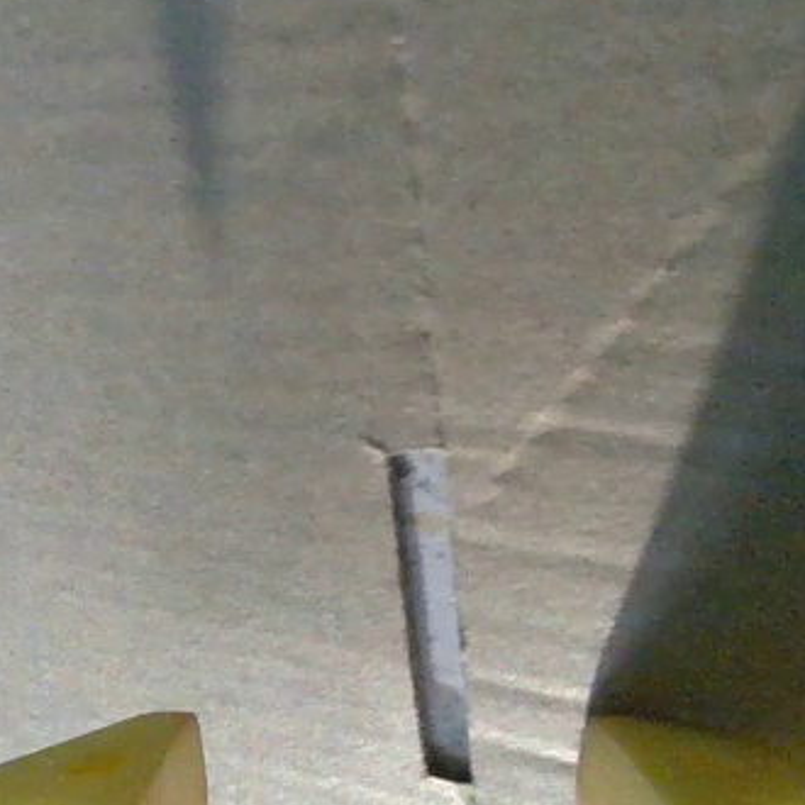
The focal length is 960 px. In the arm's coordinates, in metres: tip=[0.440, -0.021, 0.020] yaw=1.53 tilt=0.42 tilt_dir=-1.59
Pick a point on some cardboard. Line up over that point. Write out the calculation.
Cardboard: pixel (37, 298)
Going straight down, the gripper lands at: (434, 696)
Offset right in the image ≈ -0.045 m
Offset up in the image ≈ 0.038 m
Image right, in the arm's axes = (cos(yaw), sin(yaw)) = (cos(1.53), sin(1.53)) = (0.041, 0.999)
Image up, in the arm's axes = (-sin(yaw), cos(yaw)) = (-0.999, 0.041)
Move = offset right × image right + offset up × image up = -0.045 × (0.041, 0.999) + 0.038 × (-0.999, 0.041) = (-0.040, -0.043) m
New position = tip + move = (0.440, -0.021) + (-0.040, -0.043) = (0.400, -0.064) m
Distance to move = √((-0.040)² + (-0.043)²) = 0.059 m
Lined up before moving (within 0.02 m)? 0.059 ≥ 0.02, so no
